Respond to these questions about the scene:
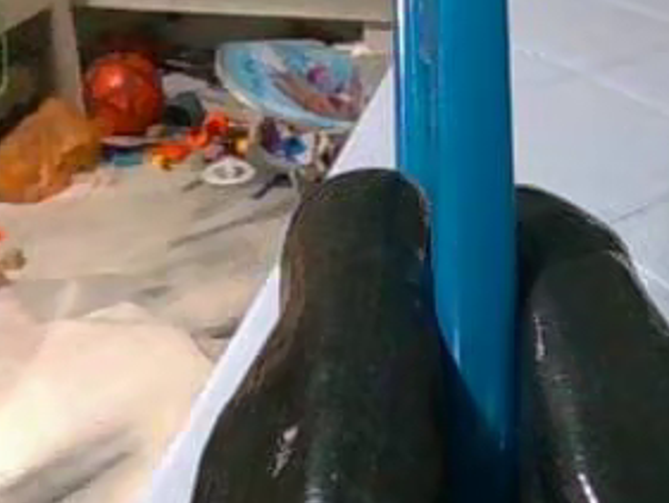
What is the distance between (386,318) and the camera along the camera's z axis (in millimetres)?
70

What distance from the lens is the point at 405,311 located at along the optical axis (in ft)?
0.234

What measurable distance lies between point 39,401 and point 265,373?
132.2 cm

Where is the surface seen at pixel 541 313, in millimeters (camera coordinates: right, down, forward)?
(15, 4, 71)

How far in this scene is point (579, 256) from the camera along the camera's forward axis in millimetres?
75

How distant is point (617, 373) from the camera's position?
0.065 m

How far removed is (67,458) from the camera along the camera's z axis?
48.37 inches

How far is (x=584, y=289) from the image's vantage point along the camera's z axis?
7.2 centimetres

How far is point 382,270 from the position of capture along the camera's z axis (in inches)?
2.93

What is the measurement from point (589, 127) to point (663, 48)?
12.8 cm

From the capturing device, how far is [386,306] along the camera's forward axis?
0.071 m

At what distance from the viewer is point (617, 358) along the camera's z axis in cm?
6.6

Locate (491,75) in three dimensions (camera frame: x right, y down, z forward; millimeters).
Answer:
(13, -15, 79)

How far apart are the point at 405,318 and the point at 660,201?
11.77 inches

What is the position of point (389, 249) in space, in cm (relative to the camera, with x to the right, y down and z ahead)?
(0.4, 0.0, 7.7)
